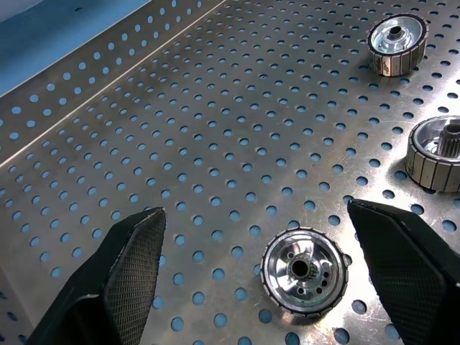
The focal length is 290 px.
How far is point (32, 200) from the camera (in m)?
0.224
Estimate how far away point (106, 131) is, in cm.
25.0
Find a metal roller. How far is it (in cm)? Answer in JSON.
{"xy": [397, 39], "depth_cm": 20.7}
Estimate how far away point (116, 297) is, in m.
0.065
